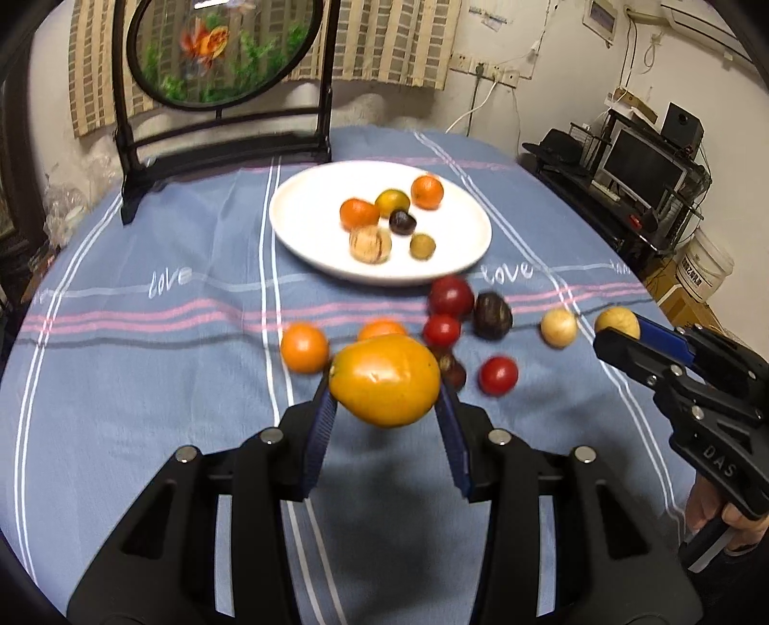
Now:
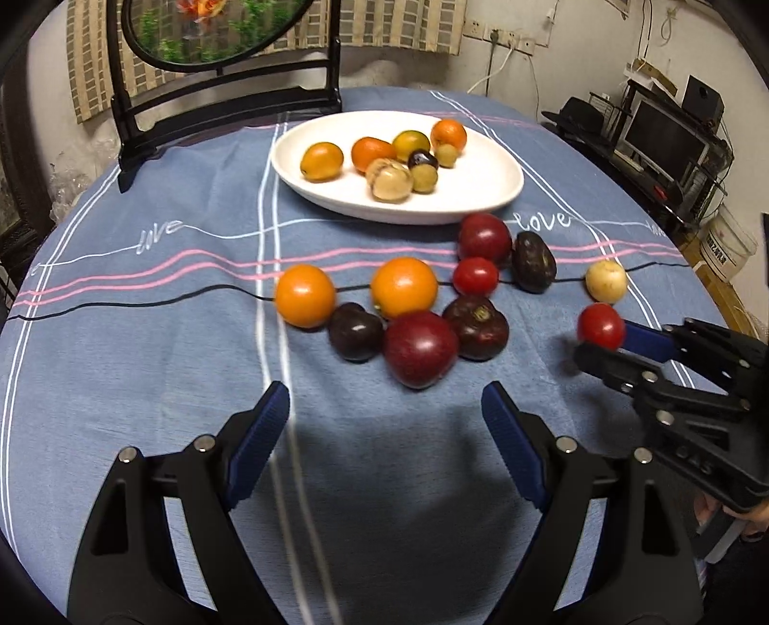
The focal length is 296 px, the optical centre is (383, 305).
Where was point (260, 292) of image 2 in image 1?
[266, 341]
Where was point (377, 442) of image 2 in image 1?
[362, 461]
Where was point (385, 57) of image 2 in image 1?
[373, 91]
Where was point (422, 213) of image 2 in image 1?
[399, 277]
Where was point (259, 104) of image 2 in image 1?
[254, 148]
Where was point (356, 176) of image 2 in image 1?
[343, 230]
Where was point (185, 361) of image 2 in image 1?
[205, 398]
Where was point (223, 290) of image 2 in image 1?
[234, 338]
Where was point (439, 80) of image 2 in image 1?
[424, 114]
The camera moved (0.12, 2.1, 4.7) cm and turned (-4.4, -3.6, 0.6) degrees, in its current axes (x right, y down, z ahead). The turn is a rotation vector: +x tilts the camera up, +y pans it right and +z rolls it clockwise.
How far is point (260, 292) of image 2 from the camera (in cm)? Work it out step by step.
Match in image 1: (266, 341)
Lens distortion: too large to triangulate
Estimated depth ≈ 18.5 cm
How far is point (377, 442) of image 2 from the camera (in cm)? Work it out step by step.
Match in image 1: (362, 461)
Lens distortion: too large to triangulate
Estimated depth ≈ 13.3 cm
